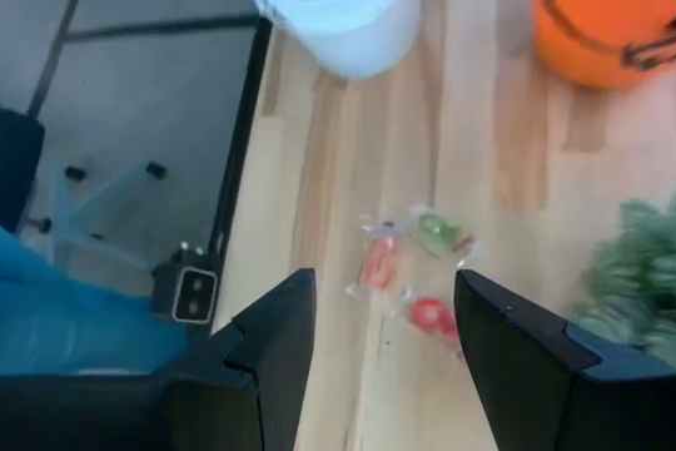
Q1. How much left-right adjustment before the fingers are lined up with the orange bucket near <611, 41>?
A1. Right 14.7 cm.

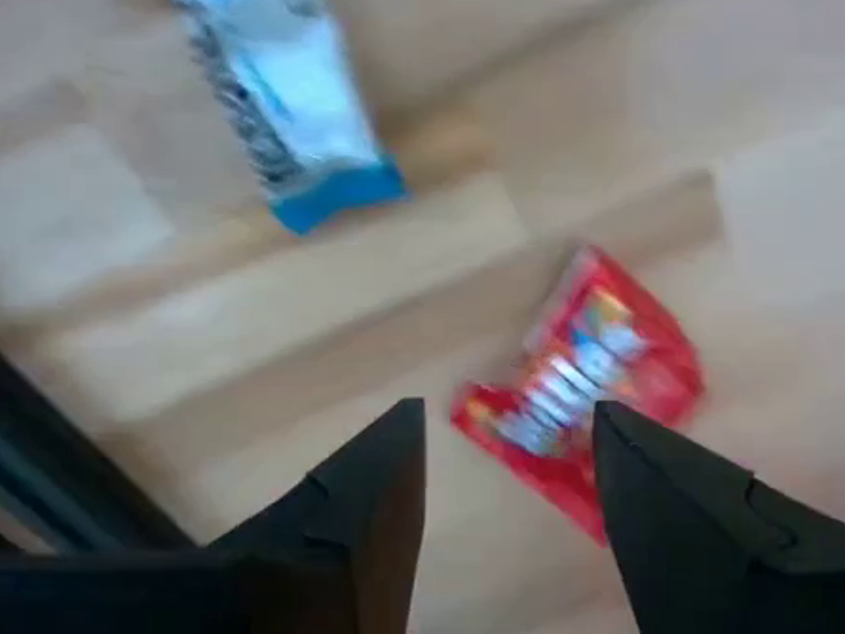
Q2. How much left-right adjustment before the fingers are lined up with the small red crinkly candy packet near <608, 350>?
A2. Right 3.1 cm.

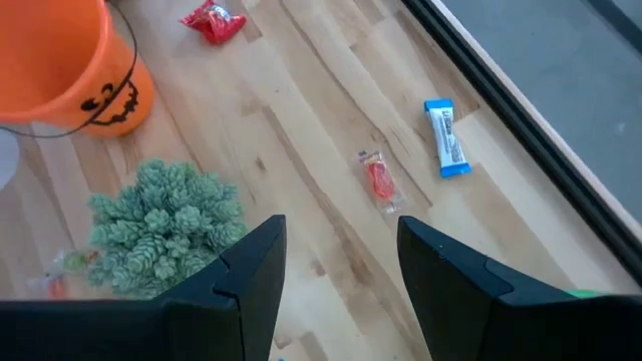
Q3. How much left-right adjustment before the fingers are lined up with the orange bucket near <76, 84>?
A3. Left 24.3 cm.

